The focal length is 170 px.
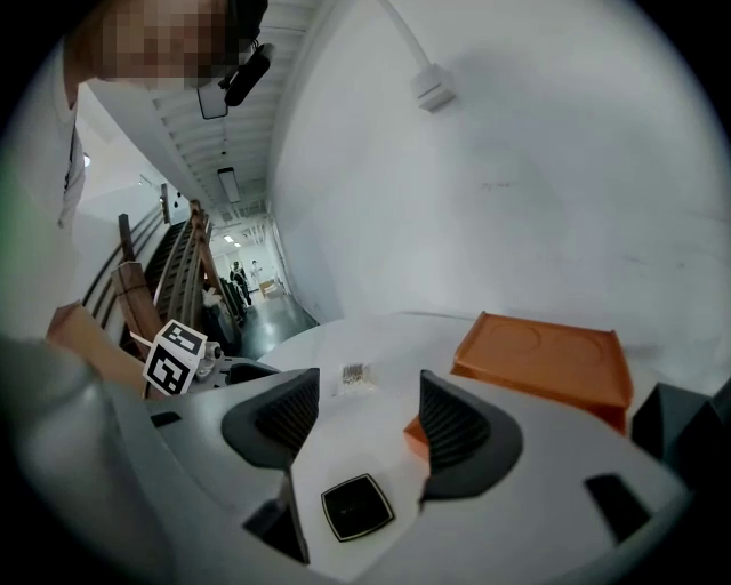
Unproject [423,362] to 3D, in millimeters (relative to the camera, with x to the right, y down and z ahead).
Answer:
(114, 147, 324)

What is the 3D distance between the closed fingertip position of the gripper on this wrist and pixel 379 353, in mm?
297

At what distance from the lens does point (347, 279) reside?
1010 mm

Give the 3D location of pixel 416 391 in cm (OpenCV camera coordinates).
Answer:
(8.5, 17.3, 26.4)

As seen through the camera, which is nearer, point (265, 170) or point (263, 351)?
point (263, 351)

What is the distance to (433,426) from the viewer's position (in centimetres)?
7.1

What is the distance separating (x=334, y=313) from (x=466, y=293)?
1.238m

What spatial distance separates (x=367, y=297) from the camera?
0.880 metres

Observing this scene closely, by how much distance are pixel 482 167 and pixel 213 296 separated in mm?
2994

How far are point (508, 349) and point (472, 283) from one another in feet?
0.717

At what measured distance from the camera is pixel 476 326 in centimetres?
26.1

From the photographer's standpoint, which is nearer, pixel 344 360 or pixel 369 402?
pixel 369 402

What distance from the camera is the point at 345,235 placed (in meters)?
0.847

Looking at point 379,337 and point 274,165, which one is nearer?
point 379,337

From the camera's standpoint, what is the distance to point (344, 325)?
55.9 centimetres

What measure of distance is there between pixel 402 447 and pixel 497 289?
0.363m

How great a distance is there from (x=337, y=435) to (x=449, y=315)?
41.6 centimetres

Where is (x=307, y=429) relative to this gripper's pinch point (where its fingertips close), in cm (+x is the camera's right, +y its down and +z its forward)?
(-2.5, 2.3, -3.0)

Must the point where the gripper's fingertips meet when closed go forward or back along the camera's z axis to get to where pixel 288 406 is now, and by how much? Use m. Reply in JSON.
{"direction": "back", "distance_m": 0.043}

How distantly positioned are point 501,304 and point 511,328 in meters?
0.128

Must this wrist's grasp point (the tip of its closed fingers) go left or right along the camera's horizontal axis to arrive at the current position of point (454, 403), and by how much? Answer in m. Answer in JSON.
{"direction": "right", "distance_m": 0.044}

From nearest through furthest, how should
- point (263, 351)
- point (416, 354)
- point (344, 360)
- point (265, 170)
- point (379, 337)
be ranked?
point (416, 354) < point (344, 360) < point (379, 337) < point (263, 351) < point (265, 170)

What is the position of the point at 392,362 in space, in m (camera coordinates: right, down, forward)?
(0.055, 0.154, 0.347)

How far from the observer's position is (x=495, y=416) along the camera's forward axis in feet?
0.144

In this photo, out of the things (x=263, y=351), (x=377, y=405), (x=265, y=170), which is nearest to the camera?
(x=377, y=405)

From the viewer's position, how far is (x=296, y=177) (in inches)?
46.71

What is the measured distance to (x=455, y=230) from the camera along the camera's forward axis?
381mm
